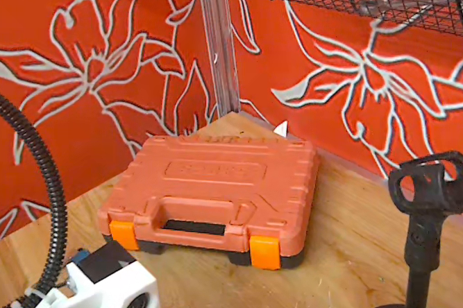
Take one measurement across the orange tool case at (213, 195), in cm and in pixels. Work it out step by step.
True size ≈ 26.6 cm
Endpoints: (117, 183), (310, 209)
Apparent size = √((310 − 117)² + (209 − 183)²) = 195 px
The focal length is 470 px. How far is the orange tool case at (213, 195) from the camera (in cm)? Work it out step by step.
Depth = focal length × true size ÷ apparent size = 470 × 26.6 ÷ 195 = 64.1 cm
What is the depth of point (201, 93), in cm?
90.3
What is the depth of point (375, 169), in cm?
70.1
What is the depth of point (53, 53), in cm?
70.6
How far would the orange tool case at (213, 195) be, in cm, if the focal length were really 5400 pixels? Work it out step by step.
Depth = focal length × true size ÷ apparent size = 5400 × 26.6 ÷ 195 = 736.6 cm
